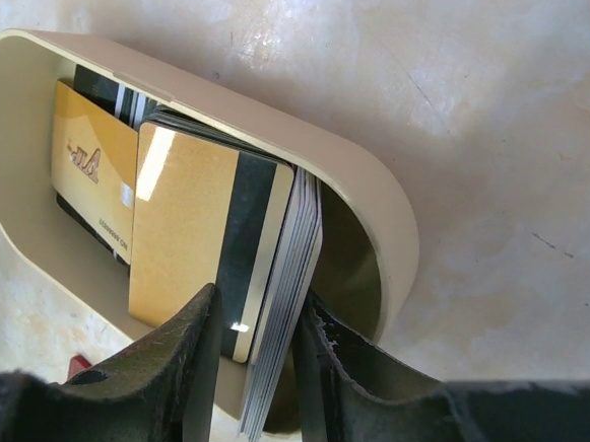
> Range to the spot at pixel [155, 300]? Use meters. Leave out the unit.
0.171
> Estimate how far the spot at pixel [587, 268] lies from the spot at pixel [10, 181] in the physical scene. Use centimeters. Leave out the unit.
23.3
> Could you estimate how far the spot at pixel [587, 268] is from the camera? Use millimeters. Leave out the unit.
129
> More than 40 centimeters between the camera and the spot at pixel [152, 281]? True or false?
False
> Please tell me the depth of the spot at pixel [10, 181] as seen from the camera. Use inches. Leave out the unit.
7.9
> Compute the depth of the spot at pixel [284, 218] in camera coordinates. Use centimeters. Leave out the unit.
13.7
